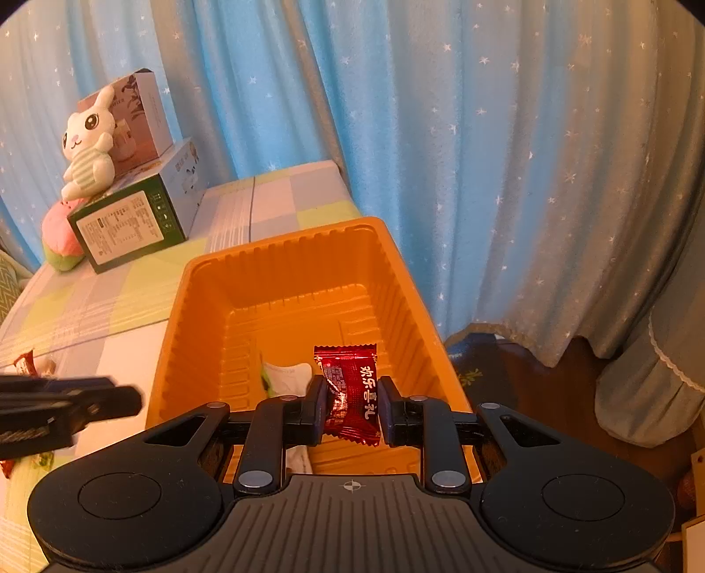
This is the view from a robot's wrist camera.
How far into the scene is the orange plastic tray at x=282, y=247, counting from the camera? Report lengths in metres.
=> 0.33 metres.
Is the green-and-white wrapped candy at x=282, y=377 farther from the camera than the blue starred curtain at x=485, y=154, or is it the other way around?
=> The blue starred curtain.
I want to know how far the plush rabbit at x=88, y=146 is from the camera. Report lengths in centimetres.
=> 37 centimetres.
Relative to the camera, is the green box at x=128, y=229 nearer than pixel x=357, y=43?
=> Yes.
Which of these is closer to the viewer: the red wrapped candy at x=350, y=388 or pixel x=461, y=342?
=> The red wrapped candy at x=350, y=388.
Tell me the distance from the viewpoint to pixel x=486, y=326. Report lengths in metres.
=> 1.14 metres.
